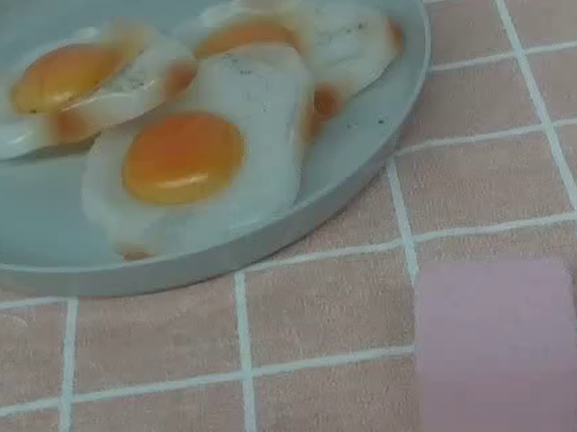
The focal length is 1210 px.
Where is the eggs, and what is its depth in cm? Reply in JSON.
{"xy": [168, 158], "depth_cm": 41.2}
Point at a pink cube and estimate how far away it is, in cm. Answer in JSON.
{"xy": [498, 360], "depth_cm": 30.2}
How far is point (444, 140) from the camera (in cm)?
42.8
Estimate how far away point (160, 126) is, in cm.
42.5
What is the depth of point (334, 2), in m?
0.475
